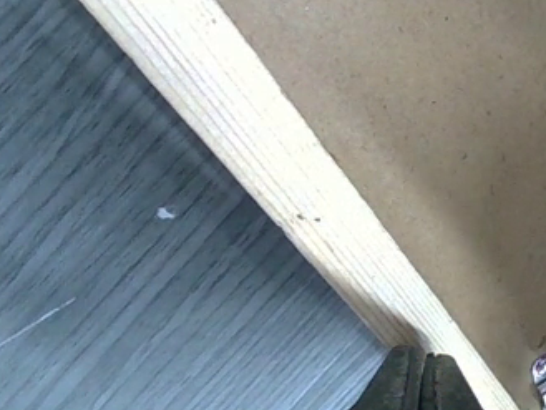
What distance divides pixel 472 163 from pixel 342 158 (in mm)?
29

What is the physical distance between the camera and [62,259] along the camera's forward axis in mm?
138

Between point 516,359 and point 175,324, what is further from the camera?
point 516,359

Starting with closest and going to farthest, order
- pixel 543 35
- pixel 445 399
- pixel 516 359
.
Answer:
pixel 445 399 < pixel 543 35 < pixel 516 359

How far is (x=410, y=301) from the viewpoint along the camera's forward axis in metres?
0.139

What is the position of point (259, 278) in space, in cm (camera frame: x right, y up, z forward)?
(-0.2, -1.5, 15.0)

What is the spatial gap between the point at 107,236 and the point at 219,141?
0.106 ft

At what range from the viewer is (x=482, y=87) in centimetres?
13.8

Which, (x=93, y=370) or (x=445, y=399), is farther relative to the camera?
(x=93, y=370)

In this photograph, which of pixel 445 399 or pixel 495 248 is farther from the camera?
pixel 495 248

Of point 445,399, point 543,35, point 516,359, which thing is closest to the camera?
point 445,399

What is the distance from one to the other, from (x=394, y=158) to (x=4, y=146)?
6.6 cm

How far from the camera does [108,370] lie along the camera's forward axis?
0.150 m

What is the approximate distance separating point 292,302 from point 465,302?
39 millimetres

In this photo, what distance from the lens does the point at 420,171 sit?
141 millimetres

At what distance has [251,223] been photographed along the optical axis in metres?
0.145

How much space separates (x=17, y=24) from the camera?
12.1 cm

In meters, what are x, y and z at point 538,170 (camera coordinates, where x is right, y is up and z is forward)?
(0.057, 0.008, 0.149)

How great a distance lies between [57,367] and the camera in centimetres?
14.6

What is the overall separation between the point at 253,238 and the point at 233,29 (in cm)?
4.6

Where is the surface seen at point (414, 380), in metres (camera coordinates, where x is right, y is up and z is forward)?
(0.024, -0.030, 0.117)

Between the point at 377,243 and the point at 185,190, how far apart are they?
0.036 m

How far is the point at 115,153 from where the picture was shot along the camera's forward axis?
132 mm
